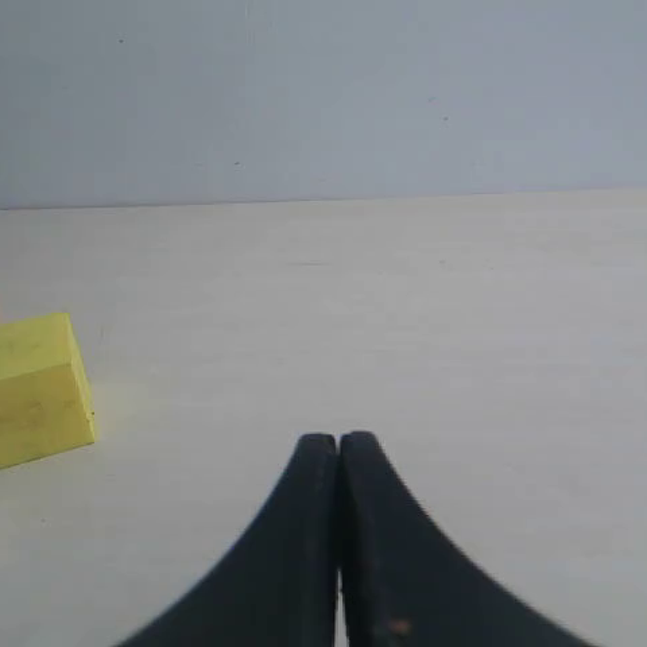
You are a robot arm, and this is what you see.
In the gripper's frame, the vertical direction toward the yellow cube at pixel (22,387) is down.
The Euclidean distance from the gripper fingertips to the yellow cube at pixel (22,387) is 0.294 m.
